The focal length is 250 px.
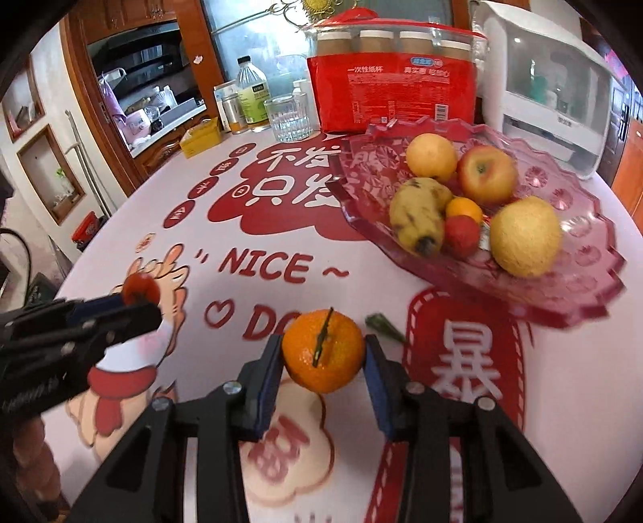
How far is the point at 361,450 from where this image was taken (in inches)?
4.62

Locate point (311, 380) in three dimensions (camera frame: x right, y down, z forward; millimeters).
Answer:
(-5, 44, 98)

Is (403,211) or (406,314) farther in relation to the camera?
(406,314)

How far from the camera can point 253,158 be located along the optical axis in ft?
1.27

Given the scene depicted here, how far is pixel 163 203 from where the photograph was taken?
36.2cm

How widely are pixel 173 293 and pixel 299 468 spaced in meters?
0.20

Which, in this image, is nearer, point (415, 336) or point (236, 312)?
point (415, 336)

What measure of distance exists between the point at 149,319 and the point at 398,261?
0.14 meters

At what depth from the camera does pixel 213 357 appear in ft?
0.56

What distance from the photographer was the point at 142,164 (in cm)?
99.6

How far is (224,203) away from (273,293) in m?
0.18

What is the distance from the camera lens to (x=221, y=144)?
0.50 m

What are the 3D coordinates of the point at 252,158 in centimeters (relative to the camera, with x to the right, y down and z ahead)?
(-12.4, -20.9, 38.6)

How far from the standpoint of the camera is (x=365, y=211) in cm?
14.3

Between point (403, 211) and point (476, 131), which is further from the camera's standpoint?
point (476, 131)

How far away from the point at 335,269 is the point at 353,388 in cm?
9.8

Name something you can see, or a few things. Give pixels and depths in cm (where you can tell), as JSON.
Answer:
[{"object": "red apple", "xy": [487, 174], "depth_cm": 17.4}, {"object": "bright orange mandarin", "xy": [324, 356], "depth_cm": 9.8}, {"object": "green leaf scrap", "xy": [384, 324], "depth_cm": 16.6}, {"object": "banana", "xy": [418, 215], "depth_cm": 12.1}, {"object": "pink glass fruit plate", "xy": [571, 289]}]

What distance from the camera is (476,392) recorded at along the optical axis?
0.403 feet
